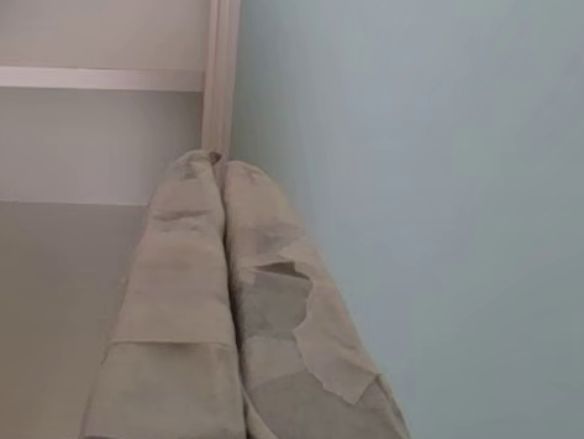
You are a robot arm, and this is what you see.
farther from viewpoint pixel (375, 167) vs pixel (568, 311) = pixel (568, 311)
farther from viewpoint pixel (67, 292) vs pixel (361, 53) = pixel (67, 292)
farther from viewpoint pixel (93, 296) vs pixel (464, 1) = pixel (93, 296)
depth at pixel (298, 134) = 55.9 cm
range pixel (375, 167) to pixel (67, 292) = 56.2 cm
